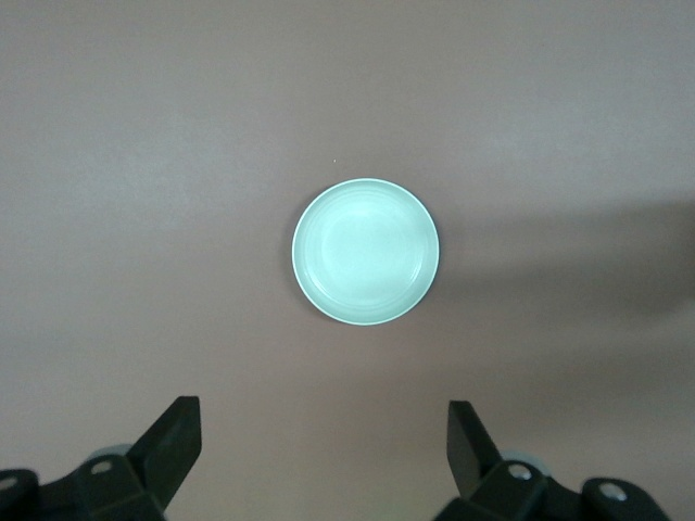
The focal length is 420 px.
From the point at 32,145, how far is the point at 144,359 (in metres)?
0.30

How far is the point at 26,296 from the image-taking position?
0.54 meters

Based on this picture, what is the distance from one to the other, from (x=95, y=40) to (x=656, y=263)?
74.4cm

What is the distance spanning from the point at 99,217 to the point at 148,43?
0.22 meters

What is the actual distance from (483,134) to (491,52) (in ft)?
0.31

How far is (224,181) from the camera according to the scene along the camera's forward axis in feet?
1.71

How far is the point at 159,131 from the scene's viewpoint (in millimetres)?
511

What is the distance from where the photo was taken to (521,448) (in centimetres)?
61.1

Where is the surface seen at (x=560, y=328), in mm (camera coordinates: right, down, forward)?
(276, 82, 550)

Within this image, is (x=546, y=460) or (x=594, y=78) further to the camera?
(x=546, y=460)

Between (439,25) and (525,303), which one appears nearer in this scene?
(439,25)

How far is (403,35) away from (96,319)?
0.53 meters

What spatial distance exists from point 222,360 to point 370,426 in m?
0.22

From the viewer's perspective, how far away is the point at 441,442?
2.026 feet

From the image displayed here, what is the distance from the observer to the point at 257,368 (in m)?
0.56

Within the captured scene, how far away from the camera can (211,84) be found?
1.648 feet

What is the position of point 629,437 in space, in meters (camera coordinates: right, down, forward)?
(0.382, 0.236, 0.574)

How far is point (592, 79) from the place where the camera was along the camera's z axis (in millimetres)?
502

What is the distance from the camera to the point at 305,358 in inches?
21.93

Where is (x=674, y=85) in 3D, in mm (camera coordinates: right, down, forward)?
(388, -217, 502)

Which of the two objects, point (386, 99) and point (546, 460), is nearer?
point (386, 99)
